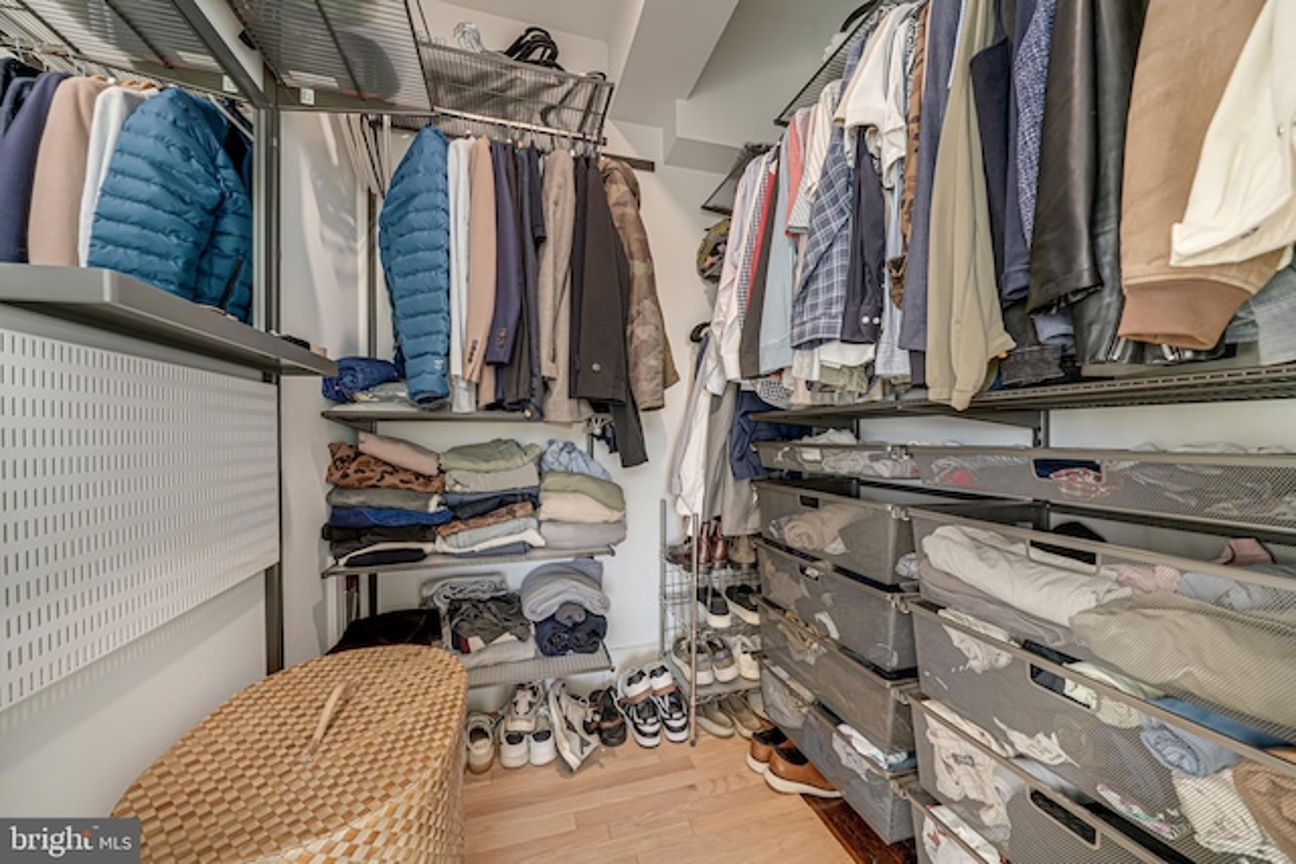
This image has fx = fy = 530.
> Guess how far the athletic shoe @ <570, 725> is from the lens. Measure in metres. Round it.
1.6 metres
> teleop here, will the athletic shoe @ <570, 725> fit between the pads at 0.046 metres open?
No
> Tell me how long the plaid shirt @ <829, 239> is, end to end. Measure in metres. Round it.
0.7 metres
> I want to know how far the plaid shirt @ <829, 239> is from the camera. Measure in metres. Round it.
1.1 metres
